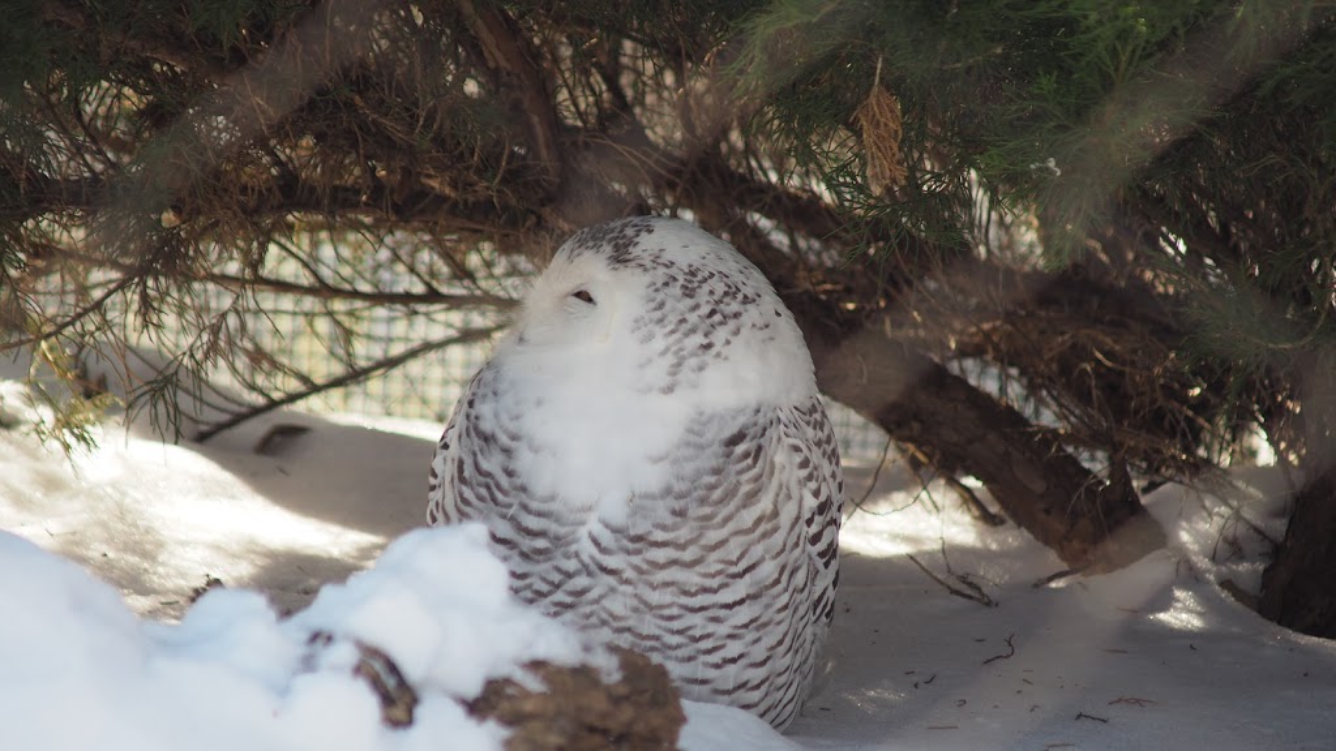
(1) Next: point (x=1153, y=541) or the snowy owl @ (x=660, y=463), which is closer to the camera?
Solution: the snowy owl @ (x=660, y=463)
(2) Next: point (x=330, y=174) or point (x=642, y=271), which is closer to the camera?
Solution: point (x=642, y=271)
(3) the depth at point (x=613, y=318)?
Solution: 128 centimeters
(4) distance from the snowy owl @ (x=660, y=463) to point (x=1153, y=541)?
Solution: 82 centimeters
